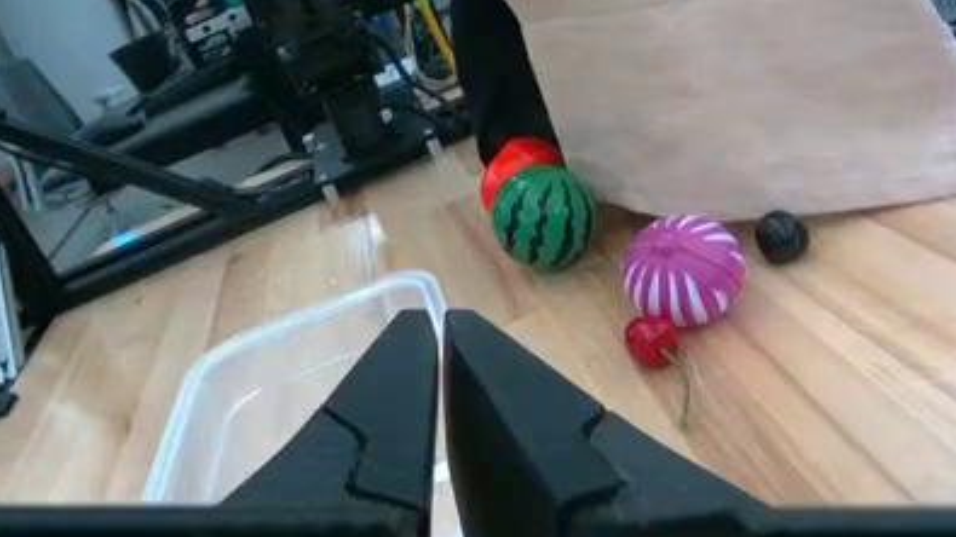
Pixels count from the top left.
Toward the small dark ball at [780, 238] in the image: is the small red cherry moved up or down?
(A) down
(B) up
B
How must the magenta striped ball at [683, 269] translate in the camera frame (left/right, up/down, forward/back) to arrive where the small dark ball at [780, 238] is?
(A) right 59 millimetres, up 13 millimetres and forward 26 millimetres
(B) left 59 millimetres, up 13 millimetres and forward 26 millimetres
A
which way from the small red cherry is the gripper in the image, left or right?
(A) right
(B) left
B
